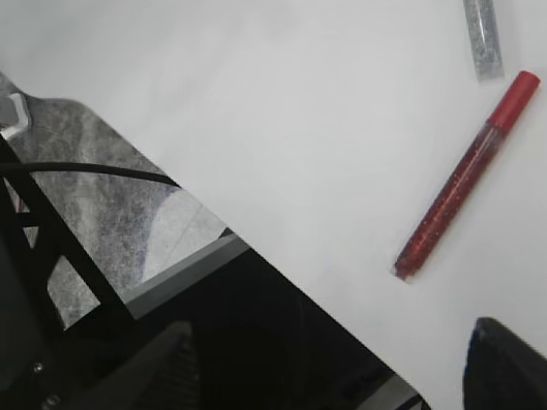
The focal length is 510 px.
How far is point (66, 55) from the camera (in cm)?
38.4
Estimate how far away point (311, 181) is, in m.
0.320
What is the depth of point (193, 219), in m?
1.178
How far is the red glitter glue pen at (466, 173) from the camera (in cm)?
27.3
